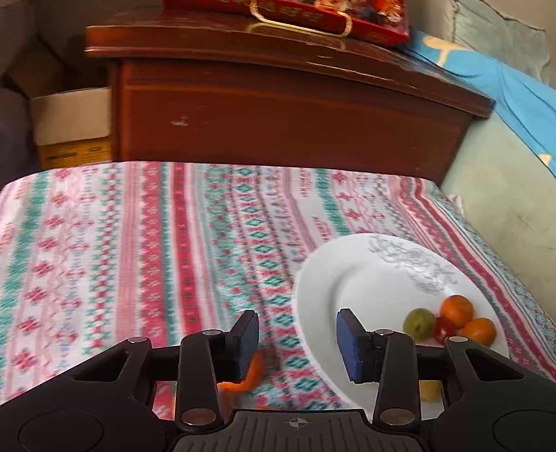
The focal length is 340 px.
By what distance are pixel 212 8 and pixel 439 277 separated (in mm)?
489

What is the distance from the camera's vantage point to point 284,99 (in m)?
0.33

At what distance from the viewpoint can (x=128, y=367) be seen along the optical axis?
0.253ft

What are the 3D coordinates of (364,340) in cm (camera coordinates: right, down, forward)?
(2.9, 3.9, 10.8)

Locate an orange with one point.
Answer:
(249,377)

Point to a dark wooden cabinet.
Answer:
(280, 114)

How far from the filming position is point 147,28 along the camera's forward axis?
24.1 cm

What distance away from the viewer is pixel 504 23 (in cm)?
56.9

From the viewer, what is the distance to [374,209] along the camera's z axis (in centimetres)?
38.8

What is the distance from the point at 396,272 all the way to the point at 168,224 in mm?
219

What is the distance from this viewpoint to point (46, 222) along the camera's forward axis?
267 millimetres

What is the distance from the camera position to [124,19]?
0.27 meters

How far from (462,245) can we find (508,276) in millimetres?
72

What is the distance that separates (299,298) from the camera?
24.9 centimetres

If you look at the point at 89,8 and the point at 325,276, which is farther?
the point at 89,8

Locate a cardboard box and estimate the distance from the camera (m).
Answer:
[69, 127], 0.390 m

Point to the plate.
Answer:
(344, 282)

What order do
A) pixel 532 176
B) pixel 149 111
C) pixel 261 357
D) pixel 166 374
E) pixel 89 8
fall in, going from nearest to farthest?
pixel 166 374, pixel 261 357, pixel 149 111, pixel 532 176, pixel 89 8

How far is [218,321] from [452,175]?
413 mm

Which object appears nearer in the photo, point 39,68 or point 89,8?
point 39,68

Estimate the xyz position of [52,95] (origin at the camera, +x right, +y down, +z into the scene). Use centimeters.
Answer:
(-30.9, -17.9, 36.3)
